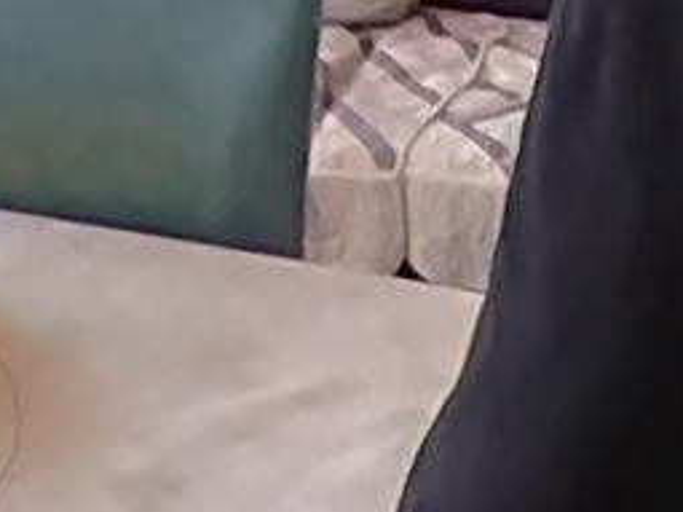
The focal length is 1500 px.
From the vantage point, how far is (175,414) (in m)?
0.869

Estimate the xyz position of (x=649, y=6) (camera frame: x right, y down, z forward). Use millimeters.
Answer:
(54, -44, 273)

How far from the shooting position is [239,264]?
1.030 metres

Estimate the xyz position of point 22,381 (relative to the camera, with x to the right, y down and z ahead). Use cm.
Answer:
(-18.7, 7.4, 87.1)

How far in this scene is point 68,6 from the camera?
112.4 cm

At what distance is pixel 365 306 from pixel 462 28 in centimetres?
180.0

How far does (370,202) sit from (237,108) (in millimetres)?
1170

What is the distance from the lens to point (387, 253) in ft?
7.395

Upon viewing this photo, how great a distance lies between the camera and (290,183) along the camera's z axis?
3.741 feet

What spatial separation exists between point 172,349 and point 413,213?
52.35 inches

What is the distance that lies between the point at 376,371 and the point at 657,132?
0.632 meters

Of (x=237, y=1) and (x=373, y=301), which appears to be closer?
(x=373, y=301)

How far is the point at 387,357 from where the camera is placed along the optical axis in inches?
35.82

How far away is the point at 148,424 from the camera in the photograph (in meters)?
0.854

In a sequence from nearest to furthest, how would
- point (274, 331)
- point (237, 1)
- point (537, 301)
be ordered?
point (537, 301)
point (274, 331)
point (237, 1)

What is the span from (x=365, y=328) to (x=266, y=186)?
0.227 meters

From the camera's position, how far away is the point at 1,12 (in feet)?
3.685

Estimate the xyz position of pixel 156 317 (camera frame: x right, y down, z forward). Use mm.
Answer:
(-118, 39, 956)

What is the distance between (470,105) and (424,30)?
30.8 centimetres

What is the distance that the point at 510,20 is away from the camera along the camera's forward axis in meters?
2.713

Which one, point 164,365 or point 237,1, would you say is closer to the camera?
point 164,365

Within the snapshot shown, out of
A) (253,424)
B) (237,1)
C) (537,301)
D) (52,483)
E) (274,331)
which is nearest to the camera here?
(537,301)

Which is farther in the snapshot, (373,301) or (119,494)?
(373,301)
